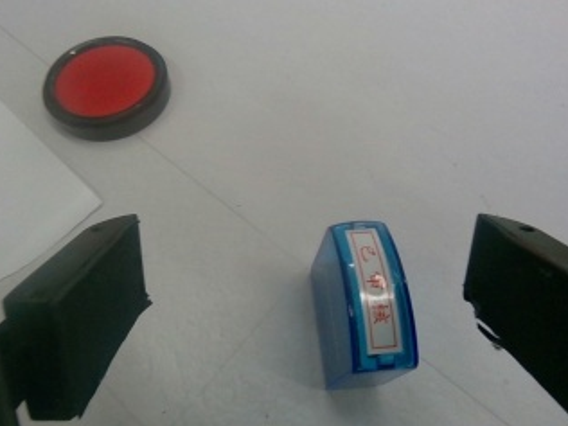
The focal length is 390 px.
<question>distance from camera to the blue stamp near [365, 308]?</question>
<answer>4.6 in</answer>
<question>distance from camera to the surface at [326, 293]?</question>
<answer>5.8 in</answer>
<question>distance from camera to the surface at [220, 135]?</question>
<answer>8.3 in</answer>
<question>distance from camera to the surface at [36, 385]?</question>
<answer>2.5 in</answer>
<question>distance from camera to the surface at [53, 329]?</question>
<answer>2.4 in</answer>
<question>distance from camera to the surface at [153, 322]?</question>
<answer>6.5 in</answer>
